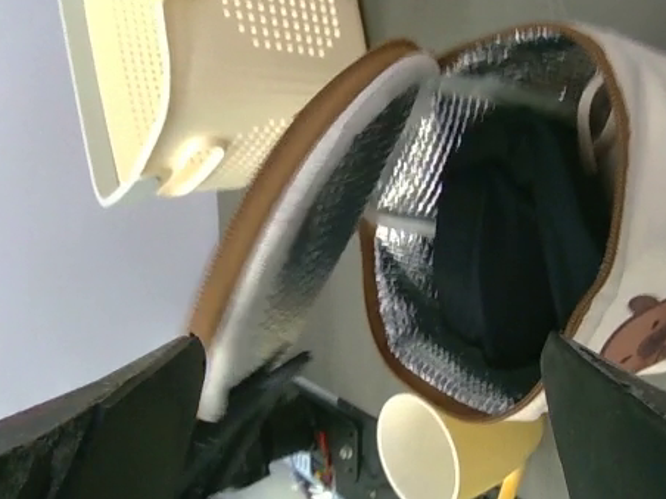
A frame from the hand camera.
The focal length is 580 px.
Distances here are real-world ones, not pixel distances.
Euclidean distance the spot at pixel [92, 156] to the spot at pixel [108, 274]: 26.4 cm
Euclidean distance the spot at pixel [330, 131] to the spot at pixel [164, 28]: 28.3 cm
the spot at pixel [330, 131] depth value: 17.8 cm
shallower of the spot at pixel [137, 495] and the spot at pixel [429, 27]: the spot at pixel [137, 495]
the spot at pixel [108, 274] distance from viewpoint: 84.4 cm
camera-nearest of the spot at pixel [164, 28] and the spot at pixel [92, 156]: the spot at pixel [164, 28]
